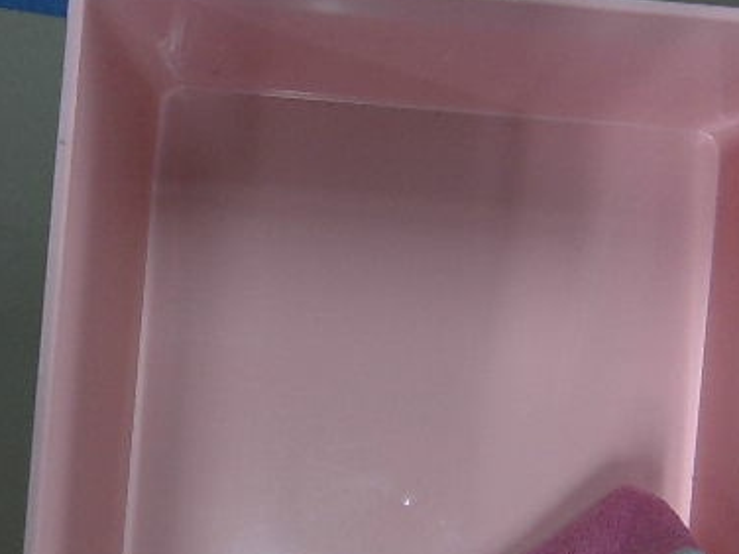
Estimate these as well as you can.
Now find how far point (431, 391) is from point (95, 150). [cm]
16
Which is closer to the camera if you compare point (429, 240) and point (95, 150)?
point (95, 150)
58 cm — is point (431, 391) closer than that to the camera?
yes
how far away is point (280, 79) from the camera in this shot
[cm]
35
